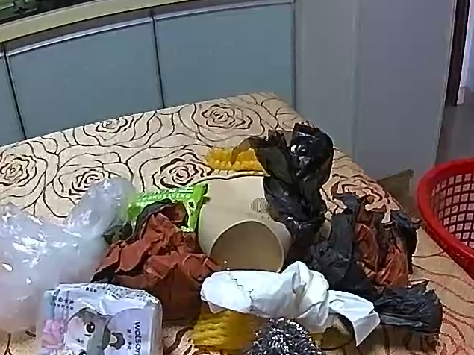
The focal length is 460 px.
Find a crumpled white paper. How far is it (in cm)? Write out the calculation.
Pixel: (281, 294)
Opposite edges: (210, 275), (376, 313)
Size in the image = sqrt((376 - 210)^2 + (313 - 275)^2) = 170 px
True size: about 9.0 cm
Distance from the camera = focal length * true size / size in the image = 460 * 9.0 / 170 = 24.4 cm
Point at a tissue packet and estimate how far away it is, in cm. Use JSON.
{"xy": [100, 338], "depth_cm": 23.9}
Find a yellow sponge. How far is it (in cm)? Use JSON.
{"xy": [221, 325], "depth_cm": 27.0}
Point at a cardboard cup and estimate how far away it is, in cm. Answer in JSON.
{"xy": [239, 224], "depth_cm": 28.9}
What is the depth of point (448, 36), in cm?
105.1
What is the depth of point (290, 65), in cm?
120.9
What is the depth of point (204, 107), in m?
0.576
